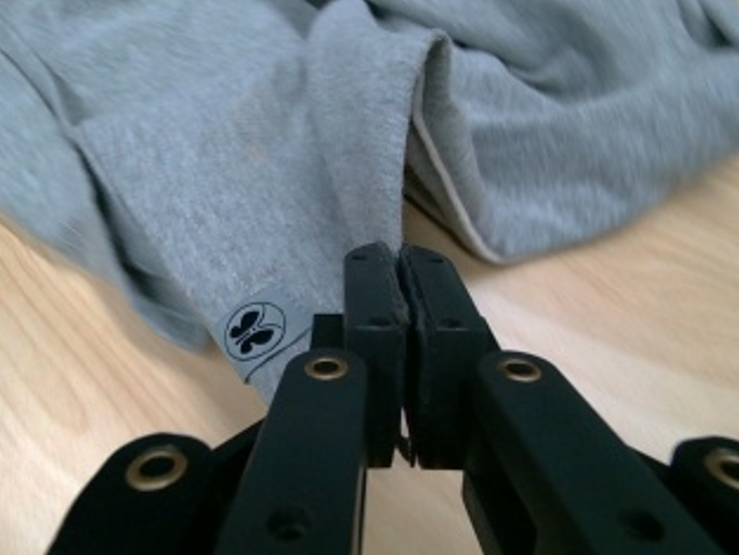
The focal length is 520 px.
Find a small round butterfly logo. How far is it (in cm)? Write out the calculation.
Location: (256, 324)
Opposite edges: (227, 331), (284, 331)
Size in the image = 284 - 227 = 57 px
Real size ~ 1.6 cm
Distance from the camera = focal length * real size / size in the image = 520 * 1.6 / 57 = 14.6 cm
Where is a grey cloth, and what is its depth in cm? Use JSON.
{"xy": [190, 128], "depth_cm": 18.3}
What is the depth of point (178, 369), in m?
0.15
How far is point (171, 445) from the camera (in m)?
0.06
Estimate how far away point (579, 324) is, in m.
0.16
